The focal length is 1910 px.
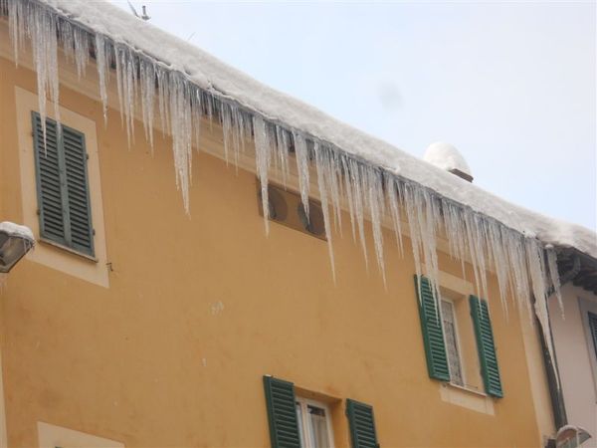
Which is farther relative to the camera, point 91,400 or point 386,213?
point 386,213

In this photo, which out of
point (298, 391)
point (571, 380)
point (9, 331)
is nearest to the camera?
point (9, 331)

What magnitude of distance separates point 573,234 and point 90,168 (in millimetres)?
5524

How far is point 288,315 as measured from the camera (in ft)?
49.2

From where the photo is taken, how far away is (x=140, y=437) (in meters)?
13.1

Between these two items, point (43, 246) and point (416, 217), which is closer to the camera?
point (43, 246)

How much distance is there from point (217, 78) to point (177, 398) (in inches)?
107

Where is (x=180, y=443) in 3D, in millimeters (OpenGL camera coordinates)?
(-825, -1535, -13375)

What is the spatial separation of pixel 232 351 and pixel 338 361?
1.26 metres

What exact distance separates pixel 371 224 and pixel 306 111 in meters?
1.38

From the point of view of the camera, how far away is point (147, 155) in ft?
47.7

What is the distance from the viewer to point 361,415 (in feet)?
49.5

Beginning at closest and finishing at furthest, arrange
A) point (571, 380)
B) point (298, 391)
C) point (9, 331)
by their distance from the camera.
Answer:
point (9, 331), point (298, 391), point (571, 380)

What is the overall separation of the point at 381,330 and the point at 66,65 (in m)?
3.66

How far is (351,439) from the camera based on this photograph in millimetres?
14914

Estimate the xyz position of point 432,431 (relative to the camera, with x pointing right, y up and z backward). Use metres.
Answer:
(1.11, -1.72, -15.84)

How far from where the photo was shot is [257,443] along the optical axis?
46.1 feet

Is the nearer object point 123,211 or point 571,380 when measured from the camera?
point 123,211

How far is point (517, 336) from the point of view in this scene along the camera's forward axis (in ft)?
57.5

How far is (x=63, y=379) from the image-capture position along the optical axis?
12.7 meters

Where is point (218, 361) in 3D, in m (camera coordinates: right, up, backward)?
(-0.59, -1.02, -14.10)

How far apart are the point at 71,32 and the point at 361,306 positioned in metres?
3.59

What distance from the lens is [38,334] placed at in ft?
41.7
